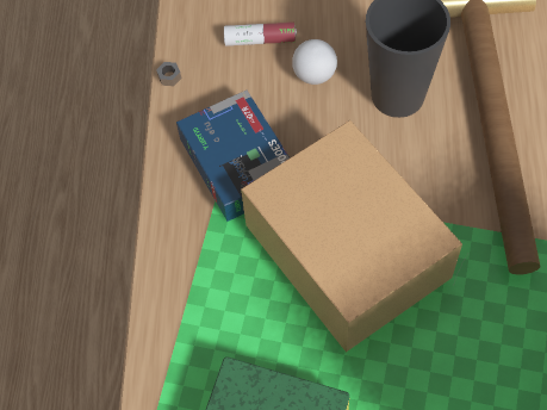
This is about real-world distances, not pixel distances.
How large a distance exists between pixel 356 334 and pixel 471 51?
0.29 meters

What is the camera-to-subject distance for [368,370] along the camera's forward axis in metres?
0.75

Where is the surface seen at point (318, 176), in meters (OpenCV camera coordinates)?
(0.035, -0.022, 0.755)

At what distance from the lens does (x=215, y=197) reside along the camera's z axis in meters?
0.81

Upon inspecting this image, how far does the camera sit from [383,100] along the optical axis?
0.84 m

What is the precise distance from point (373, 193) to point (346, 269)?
2.67 inches

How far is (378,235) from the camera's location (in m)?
0.73

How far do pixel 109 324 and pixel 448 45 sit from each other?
101.5cm

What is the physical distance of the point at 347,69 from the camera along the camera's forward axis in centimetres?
88.2

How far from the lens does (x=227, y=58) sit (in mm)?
893

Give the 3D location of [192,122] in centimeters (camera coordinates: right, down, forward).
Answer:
(-6.9, -7.1, 82.5)

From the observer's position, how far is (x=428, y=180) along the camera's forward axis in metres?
0.82

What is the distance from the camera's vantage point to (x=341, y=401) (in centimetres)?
69.5
